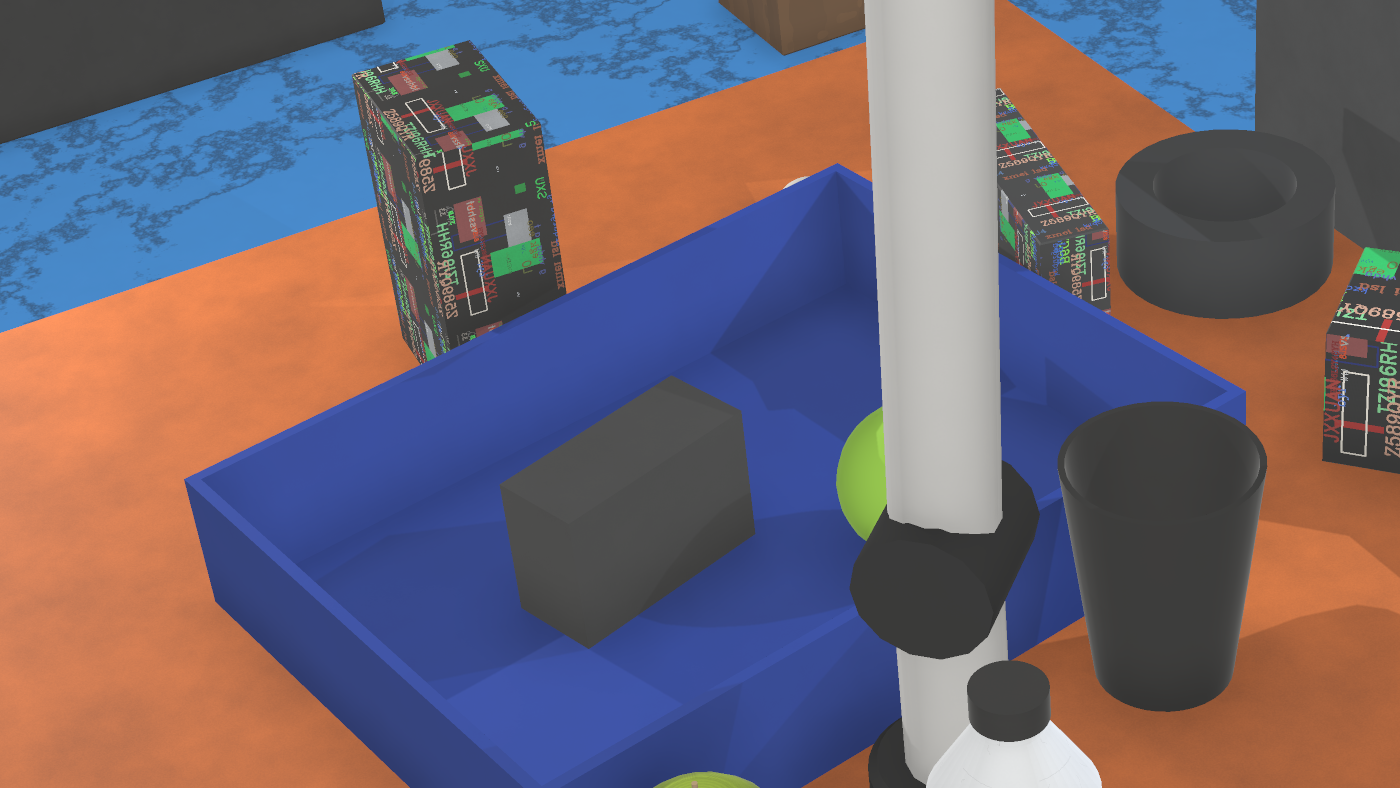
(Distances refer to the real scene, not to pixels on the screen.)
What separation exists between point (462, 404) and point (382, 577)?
0.099 m

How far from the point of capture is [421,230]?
4.686ft

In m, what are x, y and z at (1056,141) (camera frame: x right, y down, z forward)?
(0.209, -0.148, 1.666)

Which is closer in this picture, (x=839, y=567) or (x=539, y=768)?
(x=539, y=768)

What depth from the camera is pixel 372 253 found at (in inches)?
64.62

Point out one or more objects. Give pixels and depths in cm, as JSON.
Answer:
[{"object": "cup", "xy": [1163, 570], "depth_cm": 119.6}, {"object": "box", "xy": [458, 196], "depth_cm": 141.0}]

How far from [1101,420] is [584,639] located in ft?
0.865

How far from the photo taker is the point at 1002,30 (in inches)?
70.25

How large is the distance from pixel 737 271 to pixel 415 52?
7.201ft

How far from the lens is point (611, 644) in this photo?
132.7 centimetres

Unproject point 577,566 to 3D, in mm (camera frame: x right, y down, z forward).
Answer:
(-56, 79, 1299)

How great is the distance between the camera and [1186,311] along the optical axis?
150.4 cm

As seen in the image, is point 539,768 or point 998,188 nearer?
point 539,768

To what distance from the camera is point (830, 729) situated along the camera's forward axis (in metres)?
1.234

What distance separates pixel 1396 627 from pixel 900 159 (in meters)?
0.417

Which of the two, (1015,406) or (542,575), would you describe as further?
(1015,406)

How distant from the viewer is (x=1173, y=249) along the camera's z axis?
1487 millimetres

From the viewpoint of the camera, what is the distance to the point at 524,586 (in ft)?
4.406
